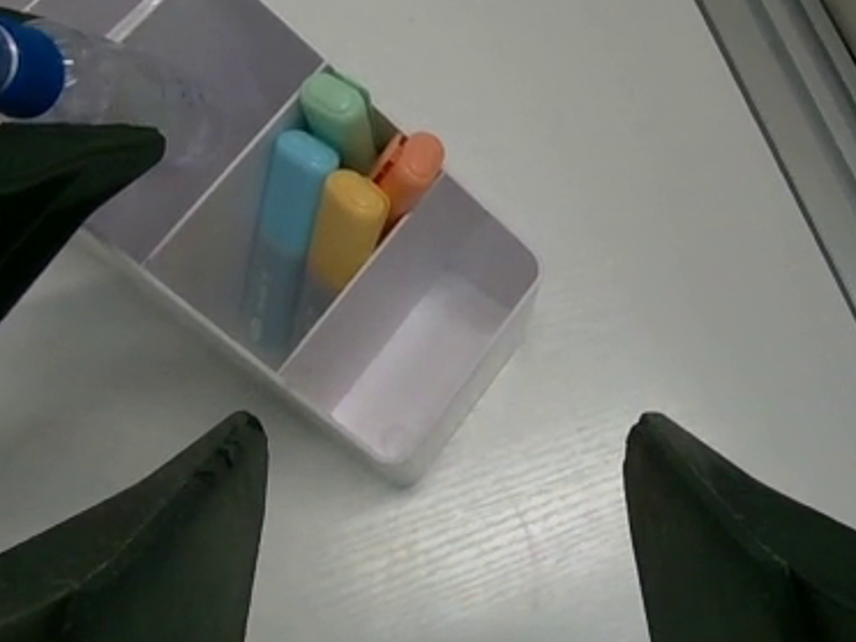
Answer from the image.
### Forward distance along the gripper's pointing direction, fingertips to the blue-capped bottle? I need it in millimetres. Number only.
103

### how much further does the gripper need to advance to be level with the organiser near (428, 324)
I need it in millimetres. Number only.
167

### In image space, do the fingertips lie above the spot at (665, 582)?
yes

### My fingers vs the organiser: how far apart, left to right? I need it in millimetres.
left 9

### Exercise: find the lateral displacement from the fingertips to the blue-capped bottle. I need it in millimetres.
left 100

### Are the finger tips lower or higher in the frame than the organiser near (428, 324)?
lower

